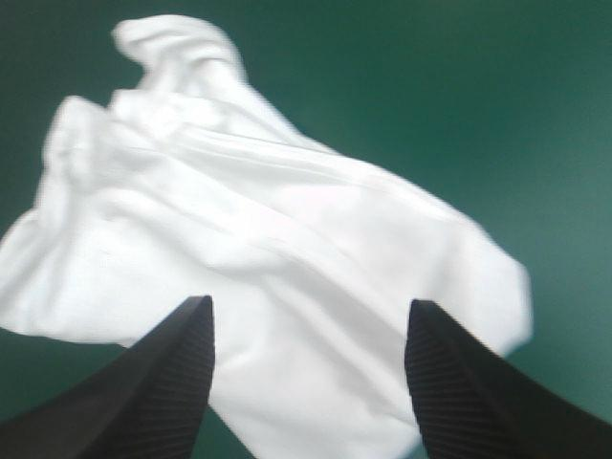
The T-shirt at pixel <287, 239> is located 14.0cm from the end effector's fingertips.
